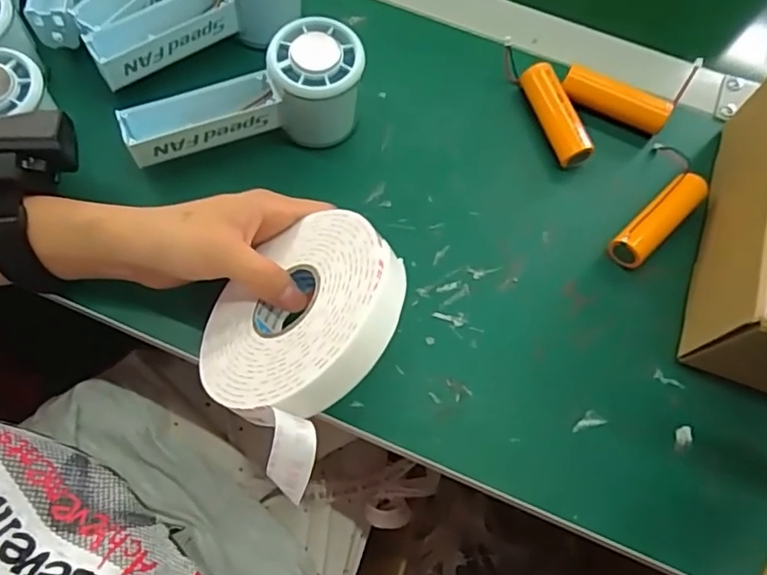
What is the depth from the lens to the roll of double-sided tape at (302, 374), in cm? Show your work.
Edge pixels: (391, 249), (266, 474)
Actual size parallel to the image plane ≈ 12.7 cm
Size in the image = √((391 - 266)² + (474 - 249)²) = 257 px
Focal length ≈ 590 px
Distance from the camera = focal length × actual size / size in the image = 590 × 12.7 / 257 = 29.2 cm
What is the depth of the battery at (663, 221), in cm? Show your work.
Edge pixels: (615, 263), (702, 177)
Actual size parallel to the image plane ≈ 7.8 cm
Size in the image = √((702 - 615)² + (263 - 177)²) = 122 px
Distance from the camera = focal length × actual size / size in the image = 590 × 7.8 / 122 = 37.7 cm
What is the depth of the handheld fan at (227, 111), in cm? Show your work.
Edge pixels: (137, 167), (364, 49)
Actual size parallel to the image plane ≈ 16.1 cm
Size in the image = √((364 - 137)² + (167 - 49)²) = 256 px
Distance from the camera = focal length × actual size / size in the image = 590 × 16.1 / 256 = 37.1 cm
